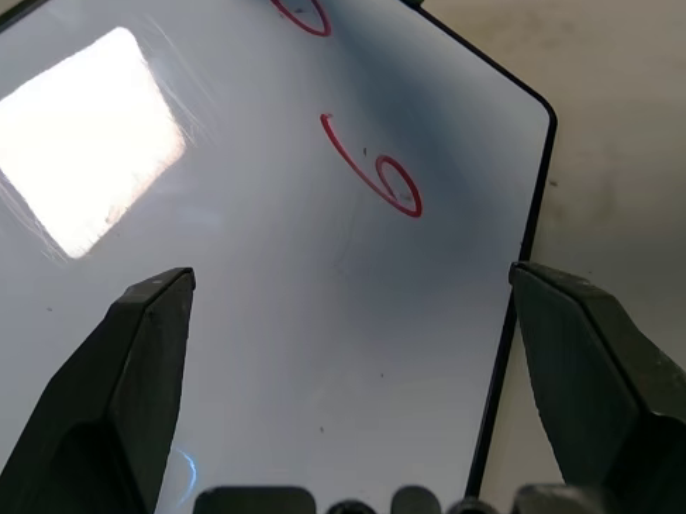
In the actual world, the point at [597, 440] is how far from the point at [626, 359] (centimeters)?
1.3 cm.
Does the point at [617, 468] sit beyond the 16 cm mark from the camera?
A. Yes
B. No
B.
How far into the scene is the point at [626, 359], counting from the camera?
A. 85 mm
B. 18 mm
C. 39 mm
A.
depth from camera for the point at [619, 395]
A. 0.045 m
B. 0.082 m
B.
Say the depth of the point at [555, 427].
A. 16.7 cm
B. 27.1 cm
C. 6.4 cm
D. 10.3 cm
D.
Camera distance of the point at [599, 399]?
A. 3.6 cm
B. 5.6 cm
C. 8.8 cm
C.
